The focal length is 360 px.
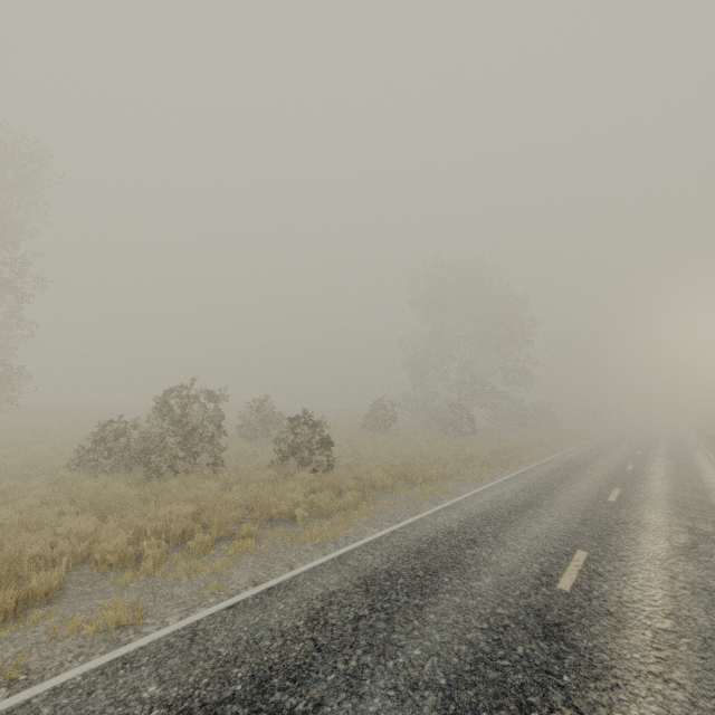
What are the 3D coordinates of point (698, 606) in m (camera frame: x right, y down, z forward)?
(5.19, 3.78, 5.43)

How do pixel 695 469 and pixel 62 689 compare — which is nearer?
pixel 62 689

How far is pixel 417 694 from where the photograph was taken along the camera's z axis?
3.58 metres

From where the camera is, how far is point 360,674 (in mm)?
3816

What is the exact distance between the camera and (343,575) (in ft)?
19.7

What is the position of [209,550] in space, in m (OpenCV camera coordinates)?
(-2.96, 3.86, 7.15)

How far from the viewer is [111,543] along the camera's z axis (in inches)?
255

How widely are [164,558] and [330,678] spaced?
4448 mm

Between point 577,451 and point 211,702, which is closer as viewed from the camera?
point 211,702

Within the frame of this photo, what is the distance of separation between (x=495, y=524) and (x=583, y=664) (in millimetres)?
4689

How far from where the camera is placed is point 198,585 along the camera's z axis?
19.4 feet

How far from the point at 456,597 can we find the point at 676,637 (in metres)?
2.76

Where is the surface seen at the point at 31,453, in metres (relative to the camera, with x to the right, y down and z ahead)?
(-13.83, 4.06, 15.19)

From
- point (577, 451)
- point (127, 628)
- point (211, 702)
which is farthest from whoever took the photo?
point (577, 451)

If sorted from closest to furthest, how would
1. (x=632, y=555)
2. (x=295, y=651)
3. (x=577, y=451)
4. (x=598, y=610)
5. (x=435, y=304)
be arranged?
(x=295, y=651), (x=598, y=610), (x=632, y=555), (x=577, y=451), (x=435, y=304)

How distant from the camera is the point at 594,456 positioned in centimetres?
2092

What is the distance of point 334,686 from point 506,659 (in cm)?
200

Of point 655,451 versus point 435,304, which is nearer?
point 655,451

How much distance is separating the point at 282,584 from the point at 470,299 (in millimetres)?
34694

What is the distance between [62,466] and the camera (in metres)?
12.9

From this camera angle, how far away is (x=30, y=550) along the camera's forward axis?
641 centimetres

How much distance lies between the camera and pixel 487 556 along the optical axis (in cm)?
681
